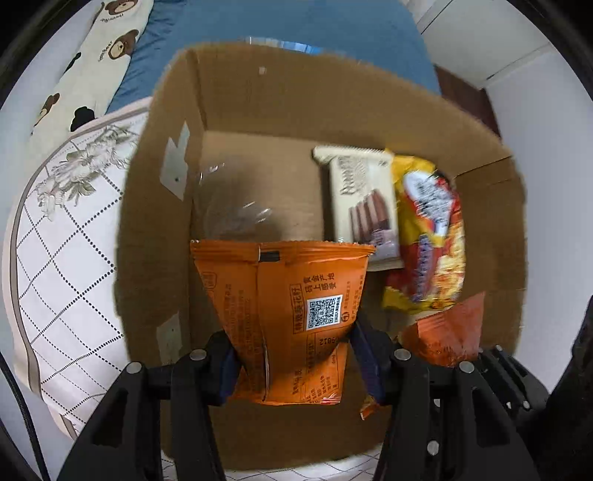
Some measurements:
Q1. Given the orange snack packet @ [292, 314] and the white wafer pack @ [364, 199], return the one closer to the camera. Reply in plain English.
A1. It looks like the orange snack packet is nearer.

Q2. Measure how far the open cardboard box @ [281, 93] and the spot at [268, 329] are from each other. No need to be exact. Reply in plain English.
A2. 15 cm

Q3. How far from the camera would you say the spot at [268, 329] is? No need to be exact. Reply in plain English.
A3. Approximately 8 cm.

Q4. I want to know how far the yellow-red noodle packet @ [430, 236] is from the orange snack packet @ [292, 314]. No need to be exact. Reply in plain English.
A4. Roughly 17 cm in a straight line.

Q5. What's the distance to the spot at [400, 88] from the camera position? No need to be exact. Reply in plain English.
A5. 12 cm, roughly.

